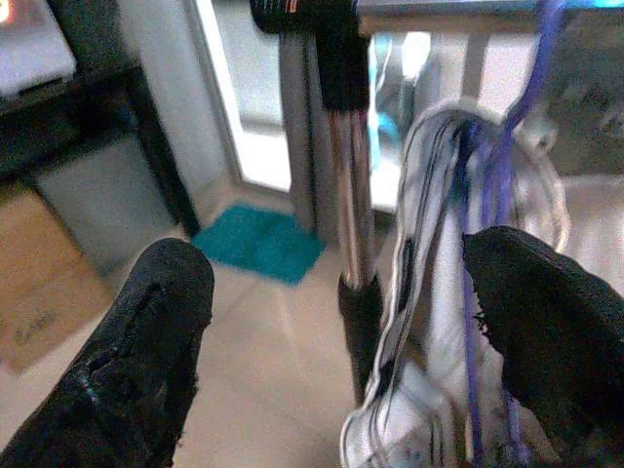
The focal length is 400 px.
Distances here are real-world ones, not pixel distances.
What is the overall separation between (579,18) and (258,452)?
977 millimetres

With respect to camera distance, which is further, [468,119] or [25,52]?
[25,52]

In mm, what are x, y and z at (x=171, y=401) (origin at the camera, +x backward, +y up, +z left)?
(-71, -31, 25)

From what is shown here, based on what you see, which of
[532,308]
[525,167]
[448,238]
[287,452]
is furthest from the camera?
[287,452]

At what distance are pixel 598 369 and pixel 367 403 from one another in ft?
0.941

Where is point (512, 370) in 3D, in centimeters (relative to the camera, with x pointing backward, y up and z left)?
(-8.5, -3.0, -4.3)

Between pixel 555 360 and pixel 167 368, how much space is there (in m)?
0.070

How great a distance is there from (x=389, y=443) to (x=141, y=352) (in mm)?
316

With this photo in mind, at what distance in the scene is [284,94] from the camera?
3.394 feet

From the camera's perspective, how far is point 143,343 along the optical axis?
0.066 m

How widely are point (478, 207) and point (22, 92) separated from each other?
113.1cm

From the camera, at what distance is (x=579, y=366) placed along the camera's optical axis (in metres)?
0.066

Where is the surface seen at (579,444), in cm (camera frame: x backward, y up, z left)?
(-6.6, -3.6, -4.5)

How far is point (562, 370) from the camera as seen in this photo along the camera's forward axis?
70 millimetres

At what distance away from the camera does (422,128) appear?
25.7 centimetres

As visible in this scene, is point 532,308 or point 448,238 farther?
point 448,238

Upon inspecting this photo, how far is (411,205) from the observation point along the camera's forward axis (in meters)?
0.281

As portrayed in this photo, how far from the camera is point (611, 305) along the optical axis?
0.212 ft

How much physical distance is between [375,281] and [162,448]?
0.211 metres

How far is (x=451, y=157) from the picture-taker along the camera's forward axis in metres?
0.275

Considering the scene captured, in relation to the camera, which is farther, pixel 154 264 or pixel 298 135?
pixel 298 135

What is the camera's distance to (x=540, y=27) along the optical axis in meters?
0.116

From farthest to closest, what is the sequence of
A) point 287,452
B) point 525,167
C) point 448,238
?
point 287,452 > point 448,238 > point 525,167
